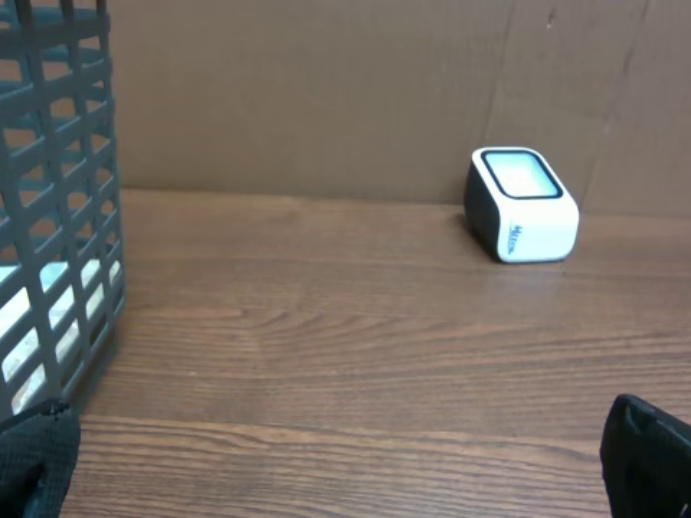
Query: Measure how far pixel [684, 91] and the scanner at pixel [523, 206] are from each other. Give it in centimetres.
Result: Around 27.7 cm.
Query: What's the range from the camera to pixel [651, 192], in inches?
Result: Around 24.6 in.
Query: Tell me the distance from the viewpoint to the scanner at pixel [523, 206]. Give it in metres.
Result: Around 0.478 m.
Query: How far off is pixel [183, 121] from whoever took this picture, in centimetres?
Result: Around 57.7 cm.
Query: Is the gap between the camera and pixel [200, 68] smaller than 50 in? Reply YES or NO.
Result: YES.
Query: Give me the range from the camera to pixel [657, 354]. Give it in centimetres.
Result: Around 38.8 cm.
